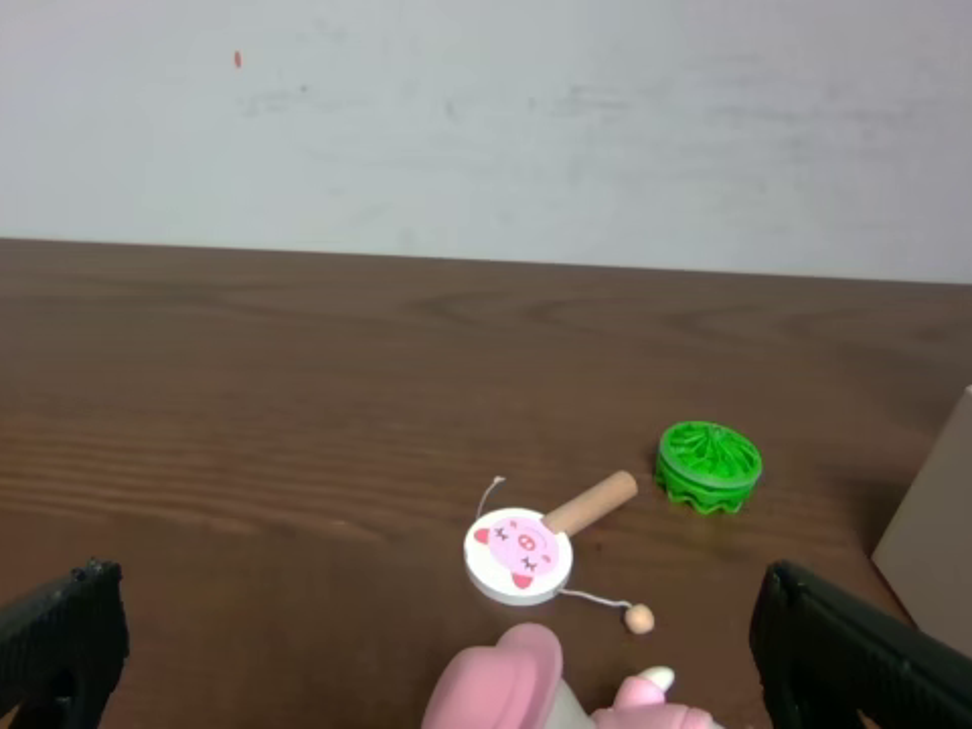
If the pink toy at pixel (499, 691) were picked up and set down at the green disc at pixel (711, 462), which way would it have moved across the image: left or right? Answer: Right
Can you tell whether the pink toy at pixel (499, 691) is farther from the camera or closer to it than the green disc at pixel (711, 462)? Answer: Closer
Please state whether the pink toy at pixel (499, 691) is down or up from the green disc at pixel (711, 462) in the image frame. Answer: Down
